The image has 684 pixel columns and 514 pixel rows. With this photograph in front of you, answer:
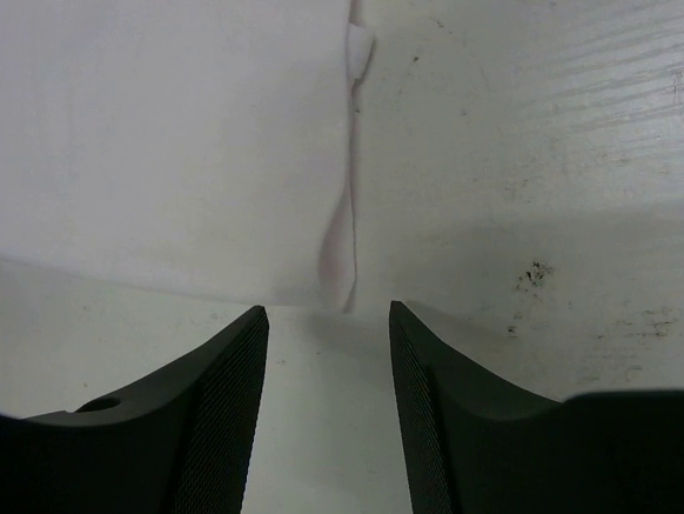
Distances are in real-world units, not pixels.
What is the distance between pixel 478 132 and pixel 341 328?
3.31 inches

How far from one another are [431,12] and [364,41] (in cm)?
2.4

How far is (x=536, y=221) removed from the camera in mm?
132

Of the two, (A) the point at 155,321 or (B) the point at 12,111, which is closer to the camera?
(A) the point at 155,321

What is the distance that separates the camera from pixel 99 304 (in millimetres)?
256

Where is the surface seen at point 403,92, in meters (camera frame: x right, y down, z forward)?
(0.020, -0.053, 0.149)

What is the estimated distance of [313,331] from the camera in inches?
7.09

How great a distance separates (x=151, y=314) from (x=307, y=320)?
0.098 m

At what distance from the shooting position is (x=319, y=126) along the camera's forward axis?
16.7 centimetres

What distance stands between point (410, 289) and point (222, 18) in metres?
0.132

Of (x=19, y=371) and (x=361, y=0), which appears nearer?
(x=361, y=0)

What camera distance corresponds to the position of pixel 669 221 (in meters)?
0.115

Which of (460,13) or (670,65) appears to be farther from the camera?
(460,13)

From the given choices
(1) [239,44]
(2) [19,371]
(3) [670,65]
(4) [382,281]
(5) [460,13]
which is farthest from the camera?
(2) [19,371]

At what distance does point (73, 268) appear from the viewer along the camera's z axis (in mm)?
265

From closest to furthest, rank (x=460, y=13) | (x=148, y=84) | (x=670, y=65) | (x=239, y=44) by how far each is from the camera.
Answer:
(x=670, y=65) → (x=460, y=13) → (x=239, y=44) → (x=148, y=84)

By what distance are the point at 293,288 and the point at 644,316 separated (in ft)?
0.384

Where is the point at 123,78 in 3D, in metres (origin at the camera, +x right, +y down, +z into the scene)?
(-0.106, -0.087, 0.223)

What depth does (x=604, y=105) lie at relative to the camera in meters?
0.120

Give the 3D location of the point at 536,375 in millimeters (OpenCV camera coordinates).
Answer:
(58, 35, 137)

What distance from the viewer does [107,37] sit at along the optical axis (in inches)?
8.90

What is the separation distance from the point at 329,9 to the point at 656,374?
0.151 m

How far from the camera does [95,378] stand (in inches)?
10.56
